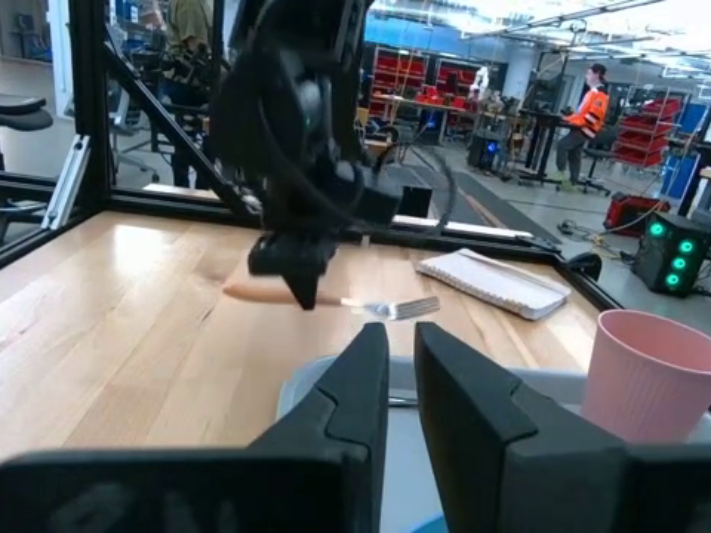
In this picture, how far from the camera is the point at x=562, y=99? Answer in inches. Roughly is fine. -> 190 inches
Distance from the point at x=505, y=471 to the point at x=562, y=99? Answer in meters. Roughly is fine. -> 5.48 meters
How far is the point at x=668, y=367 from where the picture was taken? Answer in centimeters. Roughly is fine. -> 28 centimeters
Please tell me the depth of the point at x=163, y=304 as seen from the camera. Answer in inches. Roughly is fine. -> 19 inches
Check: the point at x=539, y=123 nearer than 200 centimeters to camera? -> No
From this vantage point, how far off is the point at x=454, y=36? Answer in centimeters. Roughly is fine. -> 479 centimeters
